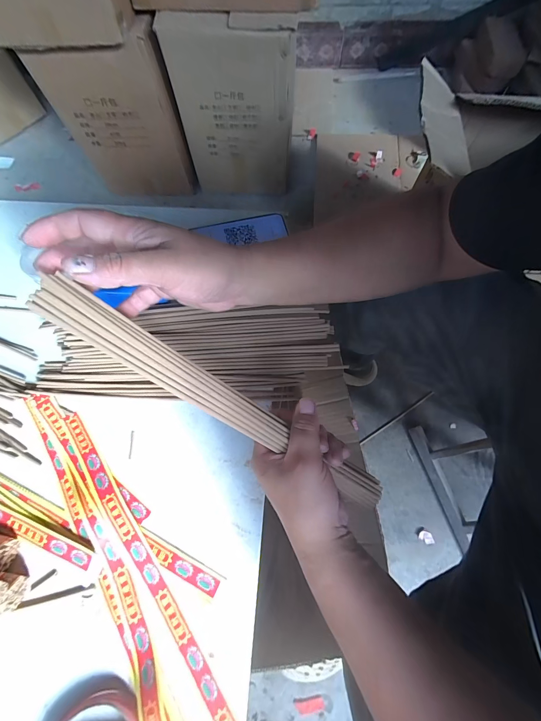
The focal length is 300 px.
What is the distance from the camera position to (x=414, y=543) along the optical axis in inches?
27.54

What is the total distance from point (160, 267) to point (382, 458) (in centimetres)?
73.3

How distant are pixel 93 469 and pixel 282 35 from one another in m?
0.922

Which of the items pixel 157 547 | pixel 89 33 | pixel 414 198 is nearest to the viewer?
pixel 414 198

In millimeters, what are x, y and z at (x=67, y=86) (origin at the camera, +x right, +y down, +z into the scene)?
(-510, -688, 751)

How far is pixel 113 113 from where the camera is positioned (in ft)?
2.666

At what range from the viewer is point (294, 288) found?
0.276 m

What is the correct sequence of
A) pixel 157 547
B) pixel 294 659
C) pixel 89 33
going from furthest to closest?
pixel 89 33
pixel 294 659
pixel 157 547

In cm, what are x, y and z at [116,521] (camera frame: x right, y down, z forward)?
(-17.1, 18.0, 33.2)

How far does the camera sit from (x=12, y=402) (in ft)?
1.287

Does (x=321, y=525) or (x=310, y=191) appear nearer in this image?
(x=321, y=525)

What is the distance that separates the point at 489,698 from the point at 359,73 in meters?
1.650

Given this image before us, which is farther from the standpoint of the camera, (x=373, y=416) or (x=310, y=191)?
(x=310, y=191)

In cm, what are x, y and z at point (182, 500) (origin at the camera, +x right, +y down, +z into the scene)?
(-10.4, 16.6, 35.4)

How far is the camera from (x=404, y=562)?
67.9 cm

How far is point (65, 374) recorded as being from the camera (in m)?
0.402

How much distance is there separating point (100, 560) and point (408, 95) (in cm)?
163.5

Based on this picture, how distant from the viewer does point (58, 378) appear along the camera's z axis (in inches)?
15.72

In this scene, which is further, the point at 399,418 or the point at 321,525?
the point at 399,418

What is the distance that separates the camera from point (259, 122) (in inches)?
32.66

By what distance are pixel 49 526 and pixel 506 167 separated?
0.581m

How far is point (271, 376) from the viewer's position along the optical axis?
392mm

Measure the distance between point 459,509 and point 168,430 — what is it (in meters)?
0.712
